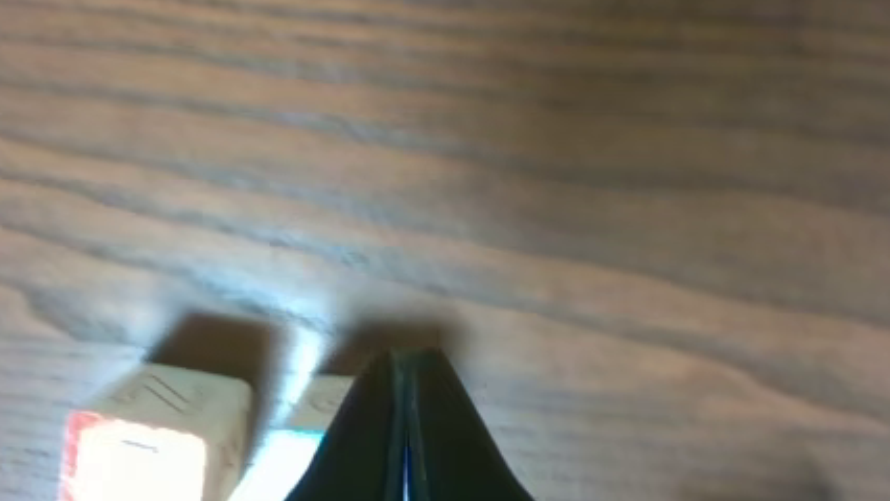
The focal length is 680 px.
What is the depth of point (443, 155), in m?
0.16
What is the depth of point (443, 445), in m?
0.07
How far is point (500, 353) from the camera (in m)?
0.16
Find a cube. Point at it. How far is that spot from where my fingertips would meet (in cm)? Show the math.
Where the fingertips would meet: at (395, 400), depth: about 9.5 cm
Cube: at (155, 439), depth: about 13.9 cm
Forward = object depth - fingertip depth = 13.9 - 9.5 = 4.4 cm
Right of the fingertips: about -5.0 cm
Down from the fingertips: about 2.5 cm
Distance = sqrt(forward^2 + right^2 + down^2) = sqrt(4.4^2 + (-5.0)^2 + 2.5^2) = 7.1 cm
